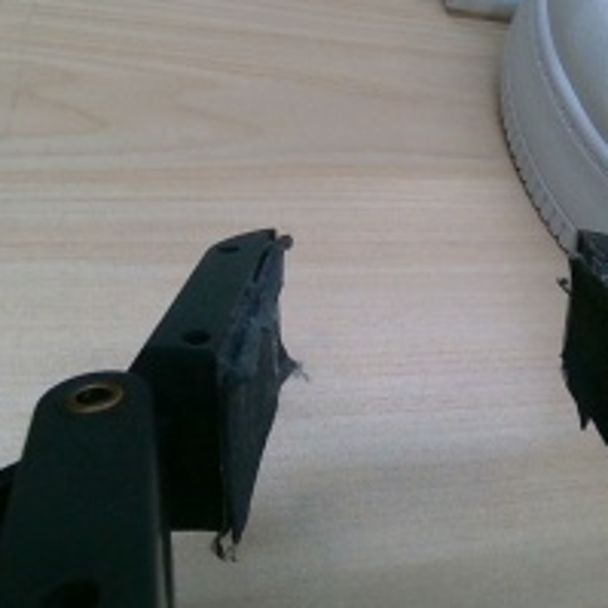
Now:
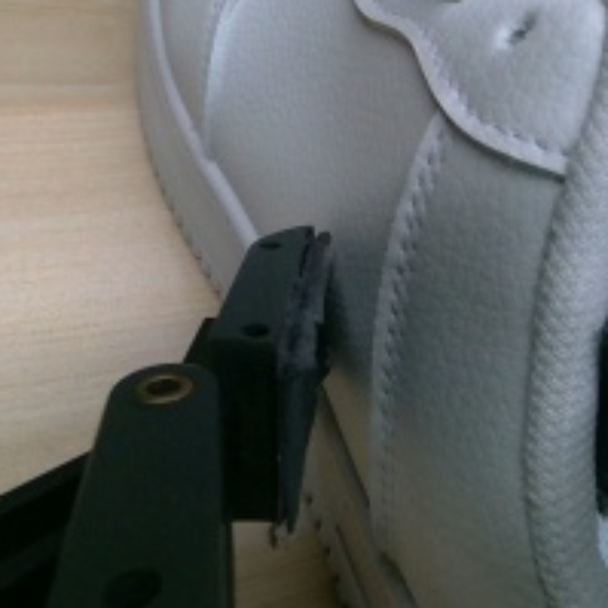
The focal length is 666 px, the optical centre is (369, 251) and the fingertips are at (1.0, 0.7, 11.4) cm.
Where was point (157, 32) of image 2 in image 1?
[577, 109]
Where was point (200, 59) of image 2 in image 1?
out of view
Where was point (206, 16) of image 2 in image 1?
out of view
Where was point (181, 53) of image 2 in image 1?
out of view
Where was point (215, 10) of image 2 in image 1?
out of view
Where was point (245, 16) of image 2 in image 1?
out of view
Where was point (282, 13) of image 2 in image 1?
out of view
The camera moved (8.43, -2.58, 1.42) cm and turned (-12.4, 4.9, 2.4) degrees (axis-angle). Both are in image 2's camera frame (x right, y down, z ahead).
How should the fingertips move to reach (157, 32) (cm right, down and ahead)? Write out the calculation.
Same point in image 1: (577, 109)
Lens distortion: small
Without the rotation = (577, 109) rotated by (12.4, -4.9, -2.4) degrees = (519, -54)
Shift in x = 519 - 157 = 362 px
Pixels from centre = 519 - 369 = 150 px
Depth = (focal length × move right - pixels from centre × move ahead) / shift = (666 × 8.43 - 150 × 1.42) / 362 = (5614.38 - 213) / 362 = 5401.38 / 362 = 14.9 cm
Right of the camera = (x - centre x) × depth / focal length = (157 - 369) × 14.9 / 666 = -4.7 cm
Down from the camera = (y - centre y) × depth / focal length = (32 - 251) × 14.9 / 666 = -4.9 cm
Offset = (right, down, depth) - fingertips = (-4.7, -4.9, 14.9) - (1.0, 0.7, 11.4) = (-5.7, -5.6, 3.5) cm
If I closed now, would that point be between the fingertips? no
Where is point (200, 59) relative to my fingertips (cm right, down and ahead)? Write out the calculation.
Same point in image 1: out of view, so can't triangulate
Depth by eye ≈ 13.1 cm
Right of the camera = (x - centre x) × depth / focal length = (200 - 369) × 13.1 / 666 = -3.3 cm
Down from the camera = (y - centre y) × depth / focal length = (59 - 251) × 13.1 / 666 = -3.8 cm
Offset = (right, down, depth) - fingertips = (-3.3, -3.8, 13.1) - (1.0, 0.7, 11.4) = (-4.3, -4.5, 1.7) cm
If I closed now, would that point be between the fingertips? no
